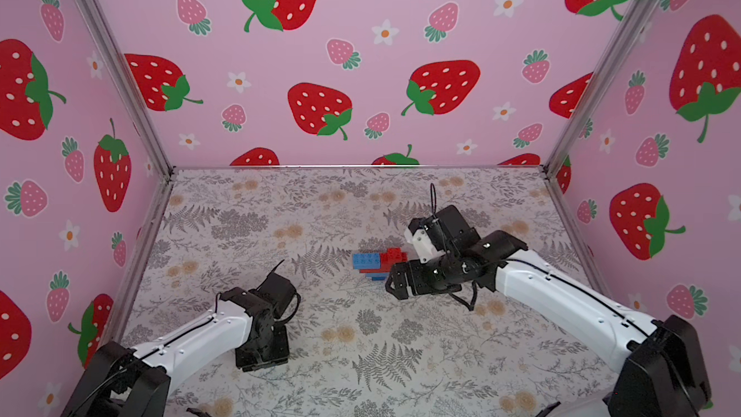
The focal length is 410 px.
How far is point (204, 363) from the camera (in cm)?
54.3
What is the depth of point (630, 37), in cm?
91.9
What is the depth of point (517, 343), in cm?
89.7
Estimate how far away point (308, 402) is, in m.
0.821
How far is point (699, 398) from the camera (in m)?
0.453
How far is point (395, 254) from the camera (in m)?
0.928
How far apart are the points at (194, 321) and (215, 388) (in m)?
0.361
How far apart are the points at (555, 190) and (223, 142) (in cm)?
101.1
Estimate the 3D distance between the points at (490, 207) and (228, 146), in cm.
78.1
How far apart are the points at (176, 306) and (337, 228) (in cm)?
44.0
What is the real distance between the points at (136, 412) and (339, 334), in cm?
53.9
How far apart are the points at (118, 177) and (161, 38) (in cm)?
35.6
